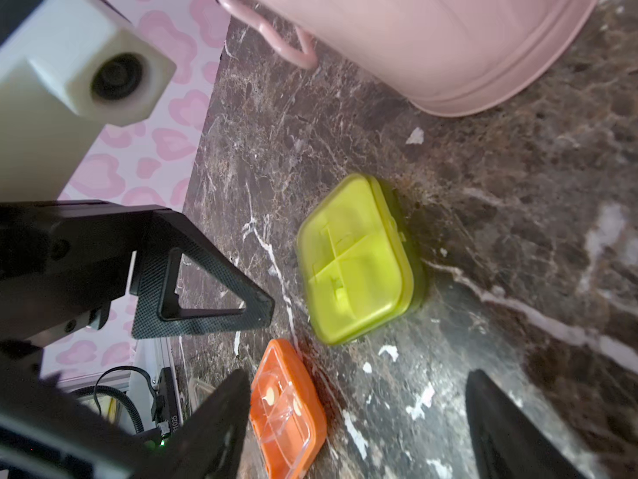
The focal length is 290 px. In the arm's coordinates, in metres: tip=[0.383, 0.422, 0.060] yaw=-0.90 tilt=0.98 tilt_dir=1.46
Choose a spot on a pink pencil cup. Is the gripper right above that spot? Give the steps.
Pink pencil cup: at (436, 25)
Where the gripper would land: (437, 356)
Offset right in the image ≈ 0.036 m
Offset up in the image ≈ 0.099 m
Image right, in the arm's axes = (cos(yaw), sin(yaw)) = (cos(-0.90), sin(-0.90)) = (0.622, -0.783)
Image up, in the arm's axes = (-sin(yaw), cos(yaw)) = (0.783, 0.622)
Move = offset right * image right + offset up * image up = 0.036 * (0.622, -0.783) + 0.099 * (0.783, 0.622) = (0.100, 0.033) m
Goal = tip + move = (0.383, 0.422) + (0.100, 0.033) = (0.483, 0.455) m
Length of the move = sqrt(0.100^2 + 0.033^2) = 0.105 m
Lined up (within 0.02 m)? 0.105 >= 0.02, so no
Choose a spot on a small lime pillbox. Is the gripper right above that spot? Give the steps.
Small lime pillbox: at (355, 259)
Where the gripper would land: (437, 356)
Offset right in the image ≈ -0.031 m
Offset up in the image ≈ 0.038 m
Image right, in the arm's axes = (cos(yaw), sin(yaw)) = (cos(-0.90), sin(-0.90)) = (0.622, -0.783)
Image up, in the arm's axes = (-sin(yaw), cos(yaw)) = (0.783, 0.622)
Move = offset right * image right + offset up * image up = -0.031 * (0.622, -0.783) + 0.038 * (0.783, 0.622) = (0.010, 0.048) m
Goal = tip + move = (0.383, 0.422) + (0.010, 0.048) = (0.393, 0.470) m
Length of the move = sqrt(0.010^2 + 0.048^2) = 0.049 m
Lined up (within 0.02 m)? 0.049 >= 0.02, so no
